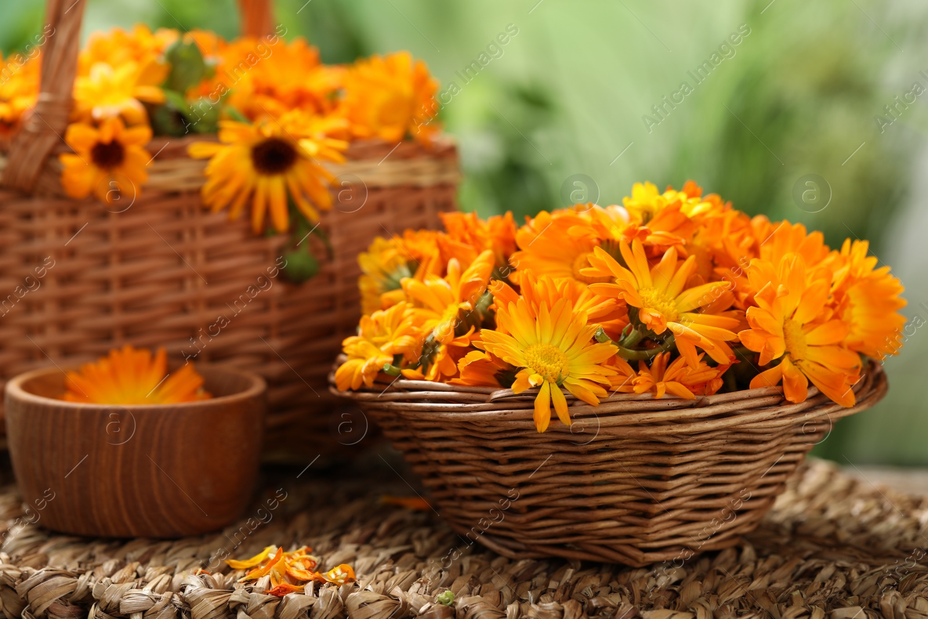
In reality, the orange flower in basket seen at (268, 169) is 6.7 cm wide.
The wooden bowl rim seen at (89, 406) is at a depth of 51.2 cm.
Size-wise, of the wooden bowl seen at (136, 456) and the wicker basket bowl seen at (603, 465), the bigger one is the wicker basket bowl.
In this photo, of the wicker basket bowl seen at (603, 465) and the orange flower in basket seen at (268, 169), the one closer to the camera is the wicker basket bowl.
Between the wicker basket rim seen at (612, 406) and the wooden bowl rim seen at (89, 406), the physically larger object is the wicker basket rim.
